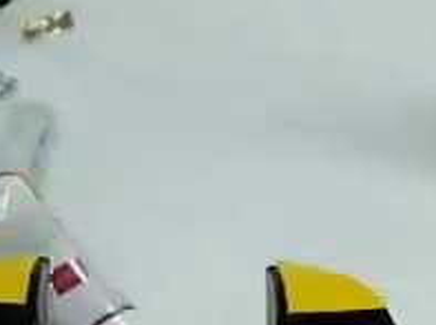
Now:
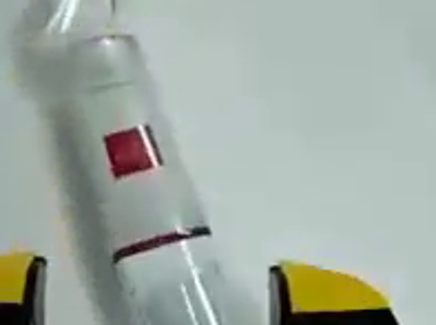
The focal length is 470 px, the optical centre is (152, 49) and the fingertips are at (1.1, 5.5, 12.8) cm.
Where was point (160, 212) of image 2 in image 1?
[95, 306]
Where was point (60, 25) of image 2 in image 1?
out of view
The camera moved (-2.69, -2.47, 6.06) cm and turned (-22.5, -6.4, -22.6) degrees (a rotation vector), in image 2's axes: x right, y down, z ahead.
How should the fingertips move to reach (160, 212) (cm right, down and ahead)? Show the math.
Match in image 1: (95, 306)
Lens distortion: too large to triangulate
Depth by eye ≈ 12.0 cm
Right of the camera = (x - centre x) × depth / focal length = (160 - 152) × 12.0 / 470 = 0.2 cm
Down from the camera = (y - centre y) × depth / focal length = (212 - 49) × 12.0 / 470 = 4.2 cm
From the fingertips = (right, down, depth) - fingertips = (0.2, 4.2, 12.0) - (1.1, 5.5, 12.8) = (-0.9, -1.3, -0.8) cm
Between the fingers? maybe
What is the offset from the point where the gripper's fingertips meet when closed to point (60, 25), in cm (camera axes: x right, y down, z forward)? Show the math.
Match in image 1: out of view, so can't triangulate
Depth by eye ≈ 18.2 cm
Right of the camera = (x - centre x) × depth / focal length = (60 - 152) × 18.2 / 470 = -3.6 cm
Down from the camera = (y - centre y) × depth / focal length = (25 - 49) × 18.2 / 470 = -0.9 cm
From the fingertips = (right, down, depth) - fingertips = (-3.6, -0.9, 18.2) - (1.1, 5.5, 12.8) = (-4.7, -6.4, 5.4) cm
Between the fingers? no
